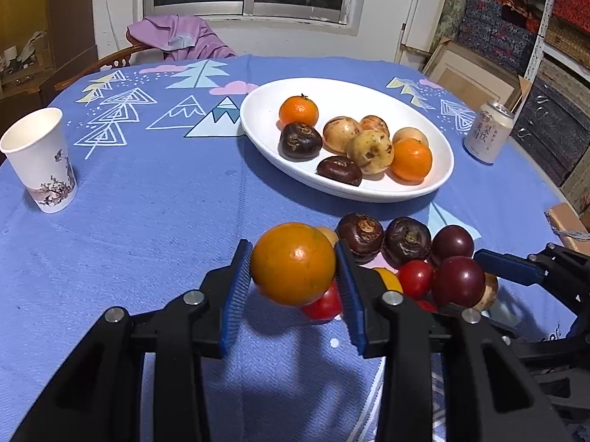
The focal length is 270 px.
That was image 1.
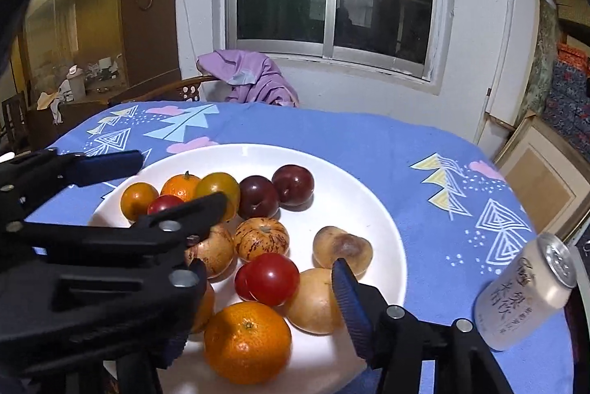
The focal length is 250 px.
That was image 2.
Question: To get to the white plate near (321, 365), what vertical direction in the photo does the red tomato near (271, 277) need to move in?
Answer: Down.

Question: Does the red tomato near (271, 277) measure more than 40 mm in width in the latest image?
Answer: No.

